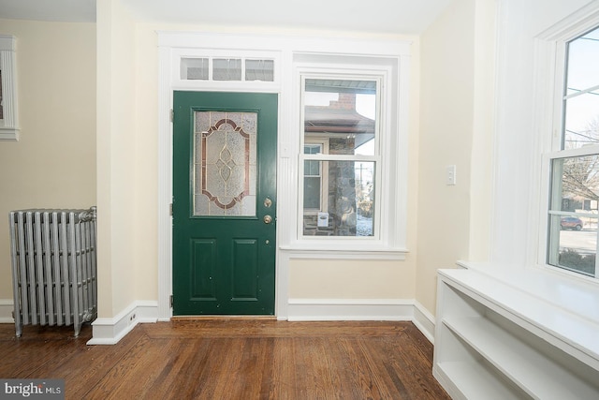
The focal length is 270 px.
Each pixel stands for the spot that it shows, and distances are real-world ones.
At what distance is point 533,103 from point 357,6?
1458mm

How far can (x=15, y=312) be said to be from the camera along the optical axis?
2176 mm

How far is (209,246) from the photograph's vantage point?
256 centimetres

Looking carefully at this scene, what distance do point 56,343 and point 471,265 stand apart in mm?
3122

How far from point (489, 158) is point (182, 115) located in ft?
8.23

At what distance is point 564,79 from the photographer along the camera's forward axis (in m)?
1.64

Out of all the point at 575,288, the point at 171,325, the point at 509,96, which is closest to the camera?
the point at 575,288

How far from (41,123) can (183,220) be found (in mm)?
1542

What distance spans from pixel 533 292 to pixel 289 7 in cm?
252

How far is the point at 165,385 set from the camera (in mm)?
1713

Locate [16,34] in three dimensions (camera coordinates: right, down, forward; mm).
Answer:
(-2531, -1481, 2455)

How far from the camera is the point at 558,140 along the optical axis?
1673mm

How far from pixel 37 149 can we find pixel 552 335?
12.4 ft

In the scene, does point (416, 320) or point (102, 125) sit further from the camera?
point (416, 320)

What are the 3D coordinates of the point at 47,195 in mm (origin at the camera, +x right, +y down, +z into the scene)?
(-2307, -43, 2512)

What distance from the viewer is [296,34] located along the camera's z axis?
251 centimetres

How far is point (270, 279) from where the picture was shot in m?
2.59

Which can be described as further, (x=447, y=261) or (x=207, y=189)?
(x=207, y=189)

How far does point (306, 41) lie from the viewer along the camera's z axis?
2.51 meters

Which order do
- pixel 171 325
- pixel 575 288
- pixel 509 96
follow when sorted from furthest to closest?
pixel 171 325
pixel 509 96
pixel 575 288

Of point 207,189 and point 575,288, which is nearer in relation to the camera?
point 575,288

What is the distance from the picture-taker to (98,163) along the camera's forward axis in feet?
7.03

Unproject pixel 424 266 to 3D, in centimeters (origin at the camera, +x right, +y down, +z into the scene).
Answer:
(113, 60, 248)
